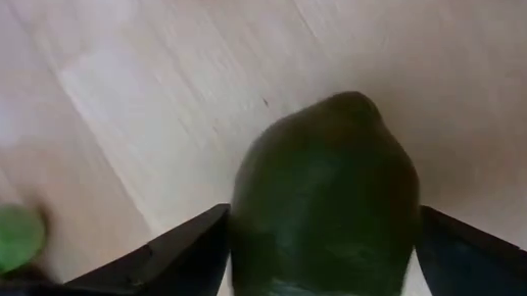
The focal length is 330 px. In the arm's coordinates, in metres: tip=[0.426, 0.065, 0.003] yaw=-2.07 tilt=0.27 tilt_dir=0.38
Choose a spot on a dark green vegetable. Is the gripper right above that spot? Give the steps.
Dark green vegetable: at (325, 219)
Going straight down, the gripper lands at: (325, 216)
Offset right in the image ≈ 0.004 m
Offset up in the image ≈ 0.011 m
Image right, in the arm's axes = (cos(yaw), sin(yaw)) = (cos(-2.07), sin(-2.07)) = (-0.479, -0.878)
Image up, in the arm's axes = (-sin(yaw), cos(yaw)) = (0.878, -0.479)
Move = offset right × image right + offset up × image up = 0.004 × (-0.479, -0.878) + 0.011 × (0.878, -0.479) = (0.008, -0.009) m
Target = tip + move = (0.426, 0.065) + (0.008, -0.009) = (0.434, 0.056) m
Distance to move = √(0.008² + (-0.009)²) = 0.012 m
Lined up (within 0.02 m)? 0.012 < 0.02, so yes
